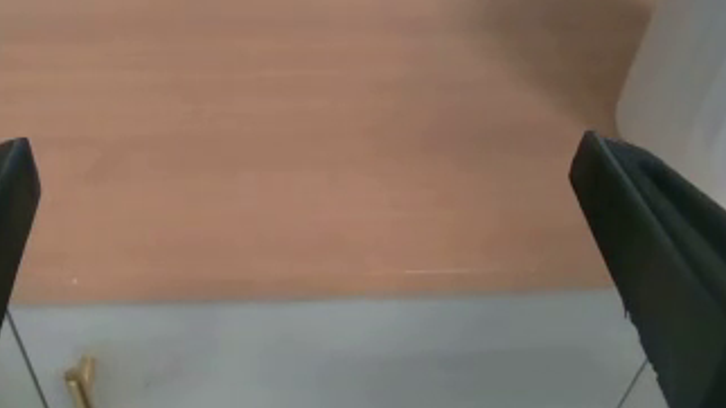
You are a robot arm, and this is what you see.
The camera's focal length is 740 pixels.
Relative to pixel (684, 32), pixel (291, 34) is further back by 14.7 cm.
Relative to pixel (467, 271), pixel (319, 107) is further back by 9.8 cm.
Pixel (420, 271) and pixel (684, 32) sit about 19.5 cm from each other.
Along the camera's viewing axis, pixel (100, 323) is 41.0 cm out.
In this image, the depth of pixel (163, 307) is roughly 38.7 cm.
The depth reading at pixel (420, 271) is 40.2 cm.
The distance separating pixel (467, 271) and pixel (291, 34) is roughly 26.2 cm.
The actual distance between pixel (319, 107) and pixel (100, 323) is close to 20.6 cm.
